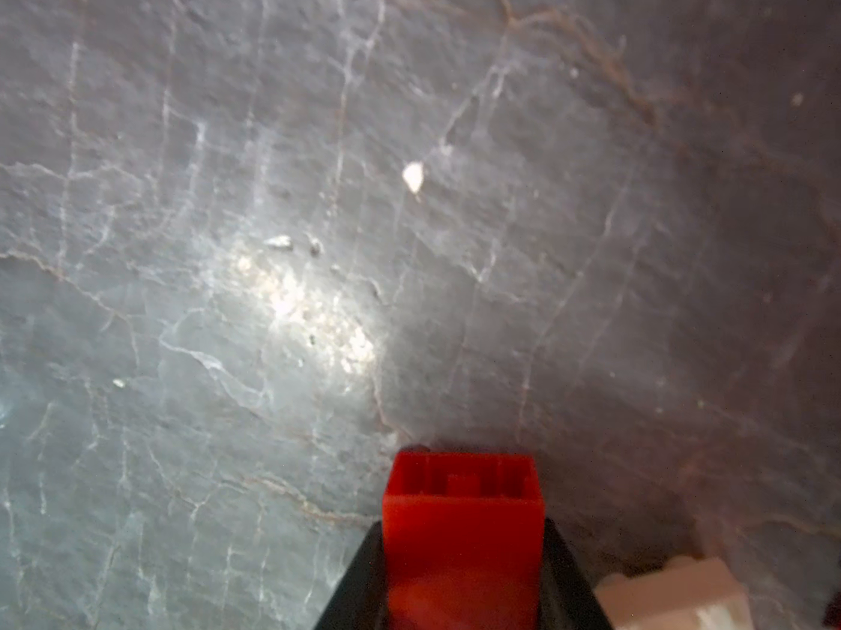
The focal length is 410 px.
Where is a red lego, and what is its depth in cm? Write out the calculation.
Pixel: (463, 508)
Edges: (384, 553), (540, 560)
Size in the image = √((540 - 384)² + (560 - 553)²) = 156 px
True size ≈ 3.1 cm
Depth = focal length × true size / size in the image = 410 × 3.1 / 156 = 8.1 cm
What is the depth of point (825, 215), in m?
0.076
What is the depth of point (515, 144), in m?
0.077
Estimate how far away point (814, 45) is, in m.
0.070
